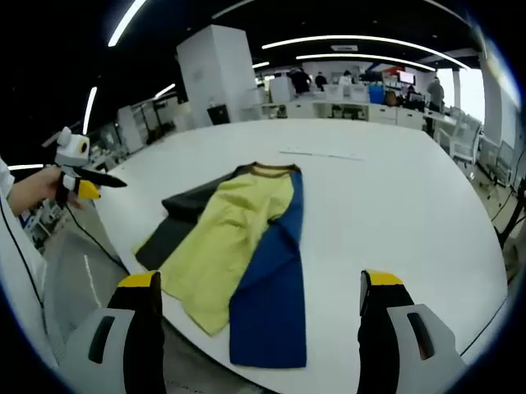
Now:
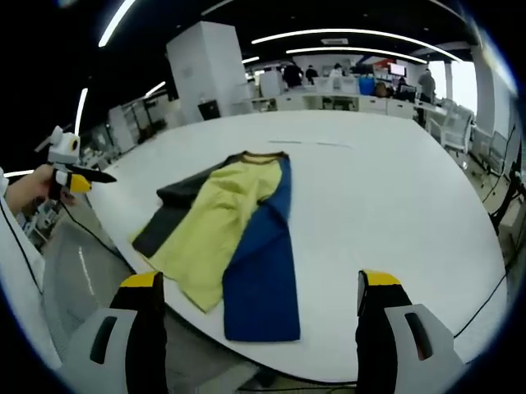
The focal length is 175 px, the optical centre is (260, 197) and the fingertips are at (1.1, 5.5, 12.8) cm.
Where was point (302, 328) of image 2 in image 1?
[308, 354]
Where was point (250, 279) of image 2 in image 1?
[258, 305]
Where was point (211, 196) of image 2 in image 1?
[219, 211]
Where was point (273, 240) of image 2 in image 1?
[283, 264]
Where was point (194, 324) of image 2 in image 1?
[198, 346]
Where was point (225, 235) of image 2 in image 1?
[233, 255]
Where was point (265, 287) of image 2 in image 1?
[274, 314]
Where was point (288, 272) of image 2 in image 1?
[298, 298]
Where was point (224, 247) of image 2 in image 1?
[232, 268]
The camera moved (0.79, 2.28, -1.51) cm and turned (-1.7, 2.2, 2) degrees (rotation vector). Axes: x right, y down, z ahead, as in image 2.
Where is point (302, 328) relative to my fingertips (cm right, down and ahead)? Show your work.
In image 1: (308, 354)
Lens distortion: too large to triangulate
Depth ≈ 14.7 cm
Right of the camera ≈ 4.6 cm
Down from the camera ≈ 14.4 cm
Offset = (right, down, depth) − fingertips = (4.6, 14.4, 14.7) − (1.1, 5.5, 12.8) = (3.5, 8.9, 1.9) cm
Between the fingers? no
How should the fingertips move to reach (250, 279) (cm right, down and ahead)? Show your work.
In image 1: (258, 305)
Lens distortion: too large to triangulate
Depth ≈ 20.2 cm
Right of the camera ≈ -1.2 cm
Down from the camera ≈ 10.3 cm
Offset = (right, down, depth) − fingertips = (-1.2, 10.3, 20.2) − (1.1, 5.5, 12.8) = (-2.3, 4.8, 7.4) cm
Between the fingers? no
